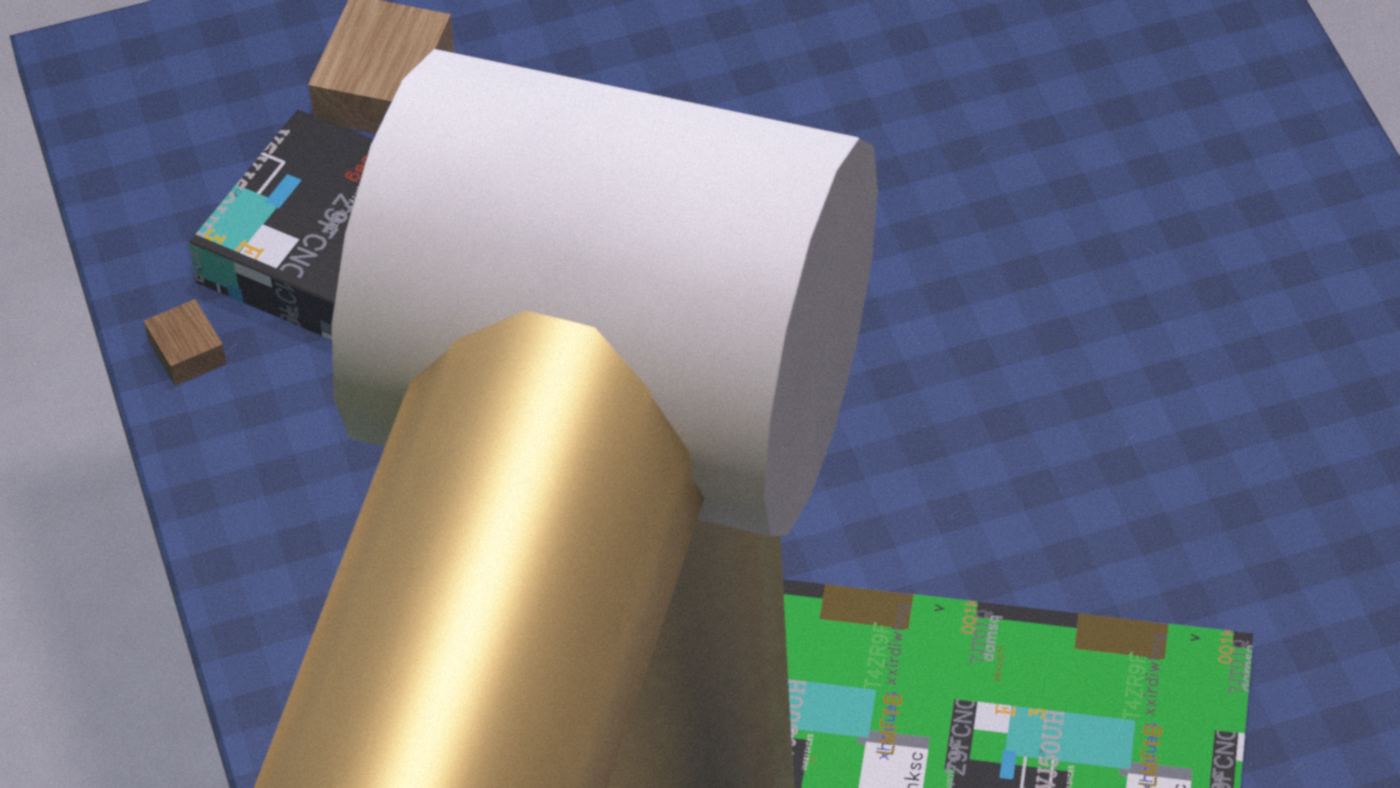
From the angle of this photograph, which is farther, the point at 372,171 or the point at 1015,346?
the point at 1015,346

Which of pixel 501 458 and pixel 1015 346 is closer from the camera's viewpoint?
pixel 501 458

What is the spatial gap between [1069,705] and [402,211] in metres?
0.661

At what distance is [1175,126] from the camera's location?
1699 mm

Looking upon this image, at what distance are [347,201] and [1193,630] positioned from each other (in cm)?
41.1

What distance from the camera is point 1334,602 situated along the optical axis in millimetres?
1537

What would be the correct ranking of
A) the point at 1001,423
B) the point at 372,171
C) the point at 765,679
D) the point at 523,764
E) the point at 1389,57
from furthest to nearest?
the point at 1389,57 → the point at 1001,423 → the point at 765,679 → the point at 372,171 → the point at 523,764

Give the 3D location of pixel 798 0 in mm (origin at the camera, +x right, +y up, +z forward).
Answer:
(45, 180, 1753)

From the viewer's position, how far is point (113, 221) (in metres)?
1.681

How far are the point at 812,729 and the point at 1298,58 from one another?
43.0 centimetres

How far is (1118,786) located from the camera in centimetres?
147.0

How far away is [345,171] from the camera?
165.7 centimetres

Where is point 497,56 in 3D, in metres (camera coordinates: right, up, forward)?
(-0.092, 0.153, 1.736)

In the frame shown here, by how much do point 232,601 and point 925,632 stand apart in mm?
282

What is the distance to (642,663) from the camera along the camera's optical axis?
2.868 feet

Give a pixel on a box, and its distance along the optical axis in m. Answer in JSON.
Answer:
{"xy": [286, 224], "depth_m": 1.639}

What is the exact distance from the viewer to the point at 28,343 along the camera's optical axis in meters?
2.480

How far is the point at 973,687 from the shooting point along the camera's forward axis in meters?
1.500
